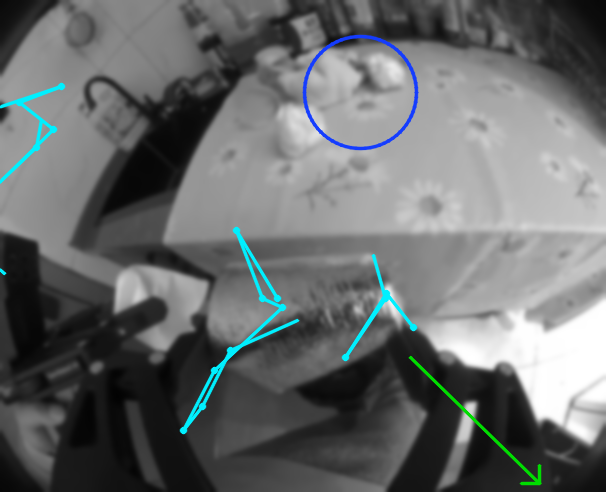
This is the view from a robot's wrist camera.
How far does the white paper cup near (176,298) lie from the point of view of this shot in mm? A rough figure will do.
161 mm

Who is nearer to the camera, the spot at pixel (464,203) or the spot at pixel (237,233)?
The spot at pixel (464,203)

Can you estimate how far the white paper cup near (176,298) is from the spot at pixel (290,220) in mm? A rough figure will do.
116 mm

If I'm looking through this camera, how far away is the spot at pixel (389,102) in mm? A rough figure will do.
219 mm

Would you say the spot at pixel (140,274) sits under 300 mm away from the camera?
Yes

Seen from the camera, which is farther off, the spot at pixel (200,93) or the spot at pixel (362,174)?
The spot at pixel (200,93)

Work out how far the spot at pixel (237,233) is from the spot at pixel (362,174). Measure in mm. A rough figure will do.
127 mm

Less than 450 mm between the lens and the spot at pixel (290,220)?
Yes

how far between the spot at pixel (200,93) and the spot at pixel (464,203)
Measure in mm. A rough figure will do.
619 mm

